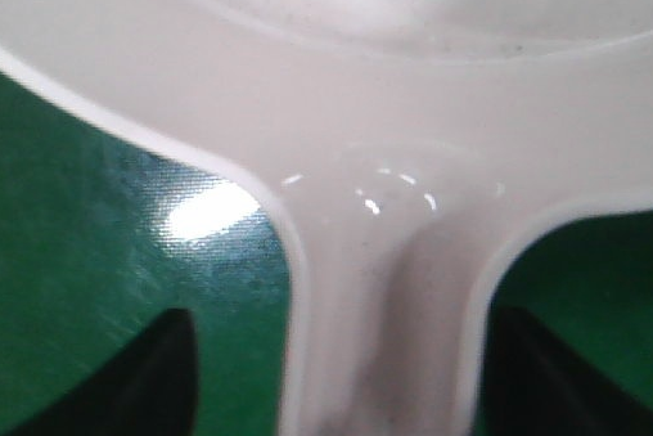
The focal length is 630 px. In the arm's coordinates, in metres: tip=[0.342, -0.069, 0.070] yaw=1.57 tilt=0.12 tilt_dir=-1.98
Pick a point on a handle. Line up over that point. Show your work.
Handle: at (382, 400)
Spot straight below the gripper: (345, 350)
Gap right in the picture: about 0.007 m
Gap up in the picture: about 0.005 m, after correcting for the viewing angle (in raw pixels, the point is below the landing spot)
Picture right, in the arm's axes = (cos(yaw), sin(yaw)) = (cos(1.57), sin(1.57)) = (0.001, 1.000)
Picture up, in the arm's axes = (-sin(yaw), cos(yaw)) = (-1.000, 0.001)
Move = gap right * picture right + gap up * picture up = 0.007 * (0.001, 1.000) + 0.005 * (-1.000, 0.001) = (-0.005, 0.007) m
Target = tip + move = (0.342, -0.069) + (-0.005, 0.007) = (0.337, -0.062) m
Length of the move = sqrt((-0.005)^2 + 0.007^2) = 0.009 m
Lined up before the move (within 0.02 m)? 0.009 < 0.02, so yes
